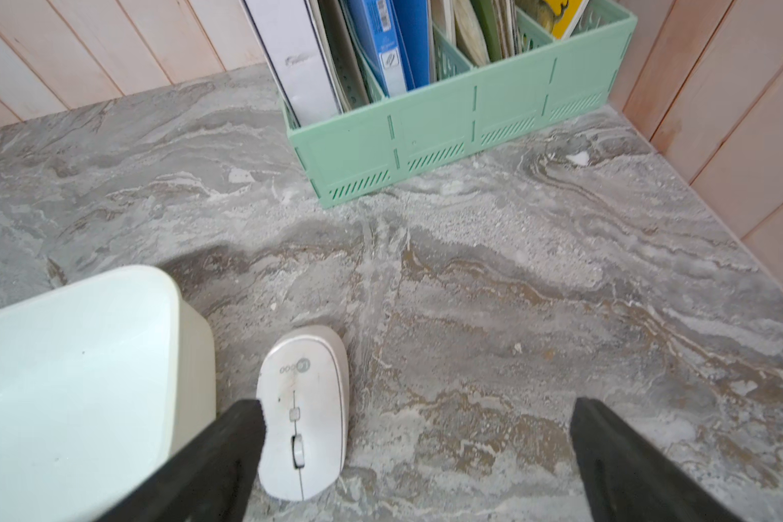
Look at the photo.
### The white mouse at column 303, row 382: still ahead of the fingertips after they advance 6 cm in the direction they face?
yes

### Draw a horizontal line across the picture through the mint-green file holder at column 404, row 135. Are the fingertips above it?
No.

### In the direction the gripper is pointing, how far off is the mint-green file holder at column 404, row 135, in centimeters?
About 24.5 cm, forward only.

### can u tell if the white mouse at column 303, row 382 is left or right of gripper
I'm going with left.

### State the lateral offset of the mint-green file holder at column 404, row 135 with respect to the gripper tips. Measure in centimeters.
Probably 1.7 cm left.

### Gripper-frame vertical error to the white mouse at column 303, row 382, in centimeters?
Move the gripper 10.0 cm down.

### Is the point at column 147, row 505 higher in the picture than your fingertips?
No.

